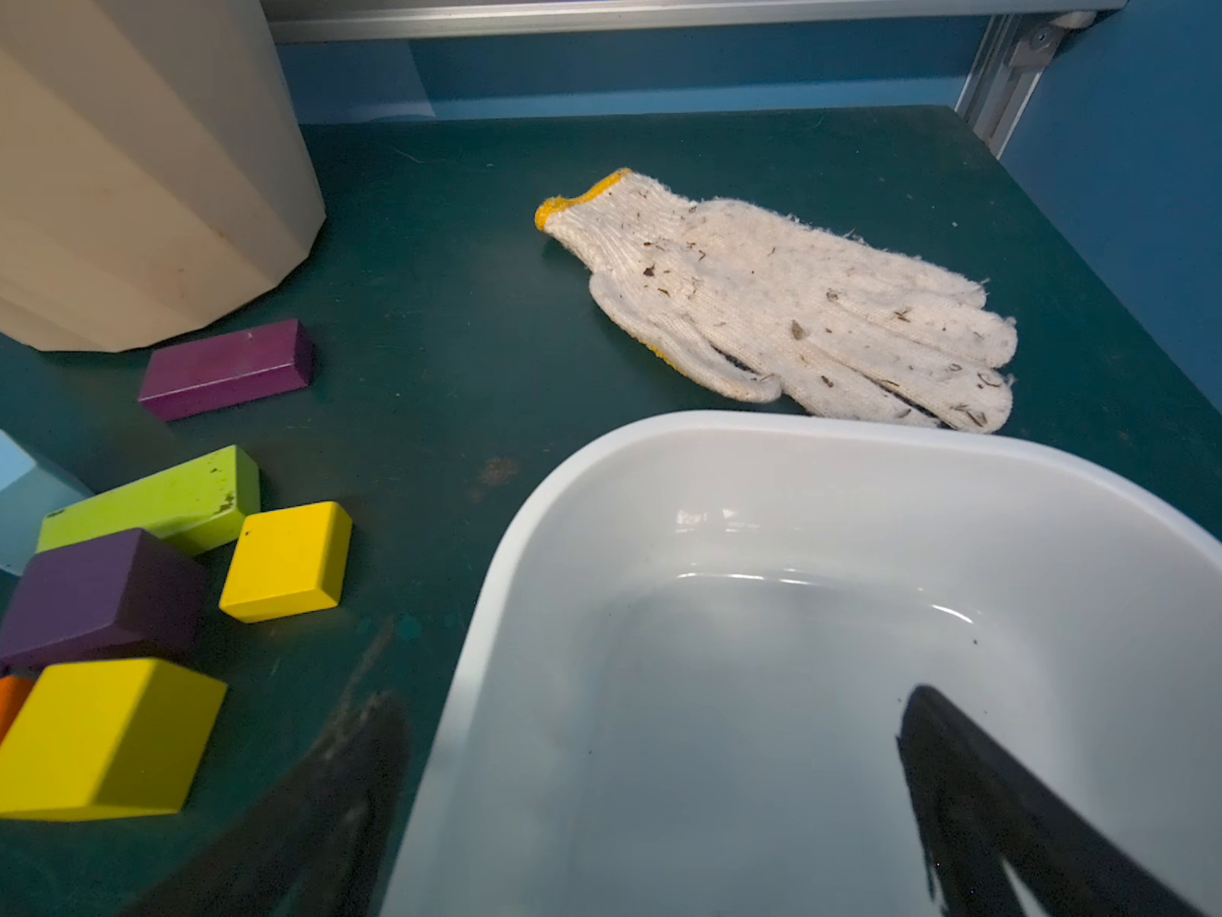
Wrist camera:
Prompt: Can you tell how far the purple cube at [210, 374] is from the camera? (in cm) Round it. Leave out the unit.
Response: 21

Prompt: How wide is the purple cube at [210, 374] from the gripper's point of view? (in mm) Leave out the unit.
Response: 30

